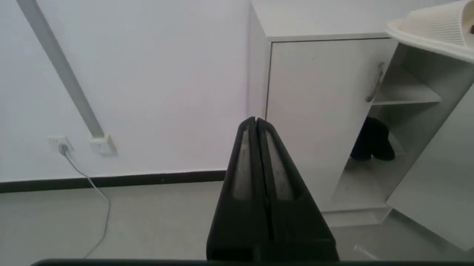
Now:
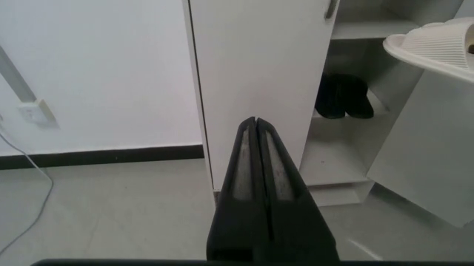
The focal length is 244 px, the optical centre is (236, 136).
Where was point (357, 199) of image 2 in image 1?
[376, 221]
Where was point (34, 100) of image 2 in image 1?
[103, 136]
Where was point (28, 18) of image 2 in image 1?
[112, 76]
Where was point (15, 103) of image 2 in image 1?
[88, 139]
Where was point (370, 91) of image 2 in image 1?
[391, 133]
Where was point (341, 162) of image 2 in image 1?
[363, 189]
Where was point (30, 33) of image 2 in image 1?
[111, 87]
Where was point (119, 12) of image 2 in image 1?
[186, 71]
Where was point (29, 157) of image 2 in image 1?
[90, 179]
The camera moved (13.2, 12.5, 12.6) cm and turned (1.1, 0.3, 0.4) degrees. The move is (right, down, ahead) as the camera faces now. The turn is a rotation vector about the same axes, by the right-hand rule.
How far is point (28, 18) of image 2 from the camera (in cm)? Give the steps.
In image 1: (112, 76)
Lens distortion: small
With the camera's turn undone = (112, 76) rotated by (-1.1, -0.3, -0.4) degrees = (111, 82)
Disparity in x = 111 - 28 = 83 px
Pixels from centre = 111 - 236 = -125 px
Depth = (focal length · move right - pixels from centre · move ahead) / disparity = (244 · 13.2 - (-125) · 12.6) / 83 = (3220.8 - (-1575)) / 83 = 4795.8 / 83 = 57.8 cm
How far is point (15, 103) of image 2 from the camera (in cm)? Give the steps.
In image 1: (88, 139)
Lens distortion: small
With the camera's turn undone = (88, 139) rotated by (-1.1, -0.3, -0.4) degrees = (86, 145)
Disparity in x = 86 - 15 = 71 px
Pixels from centre = 86 - 236 = -150 px
Depth = (focal length · move right - pixels from centre · move ahead) / disparity = (244 · 13.2 - (-150) · 12.6) / 71 = (3220.8 - (-1890)) / 71 = 5110.8 / 71 = 72.0 cm
